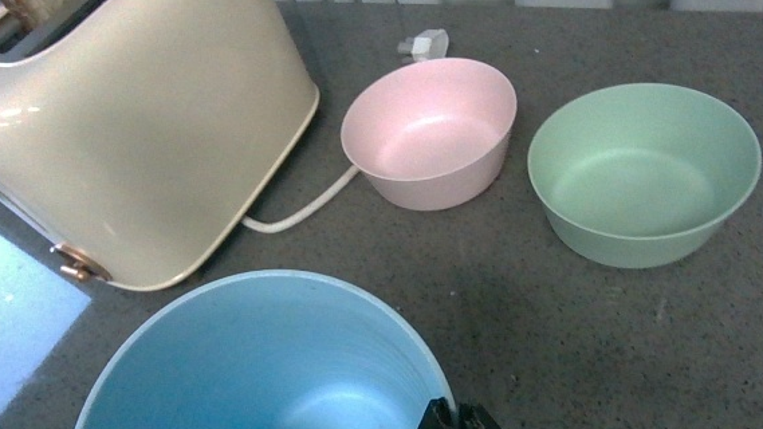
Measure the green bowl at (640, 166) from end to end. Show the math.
Real size: about 11.8 cm
Endpoints: (547, 216), (748, 123)
Size in the image = sqrt((748 - 547)^2 + (216 - 123)^2) = 221 px
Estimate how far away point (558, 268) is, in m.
0.32
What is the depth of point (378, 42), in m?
0.51
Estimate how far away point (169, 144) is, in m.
0.34
